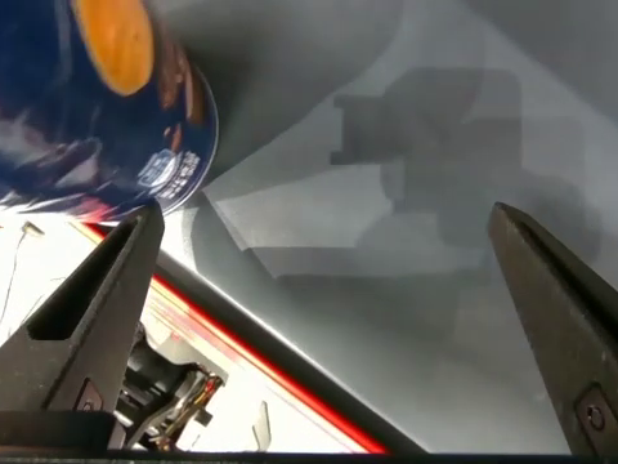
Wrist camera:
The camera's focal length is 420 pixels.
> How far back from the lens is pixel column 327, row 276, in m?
0.154
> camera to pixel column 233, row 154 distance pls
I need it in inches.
6.0
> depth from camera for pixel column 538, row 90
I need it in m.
0.160
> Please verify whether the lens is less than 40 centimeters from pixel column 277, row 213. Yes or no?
Yes
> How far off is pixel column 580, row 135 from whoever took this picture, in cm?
16.2
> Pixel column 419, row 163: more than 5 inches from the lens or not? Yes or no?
Yes
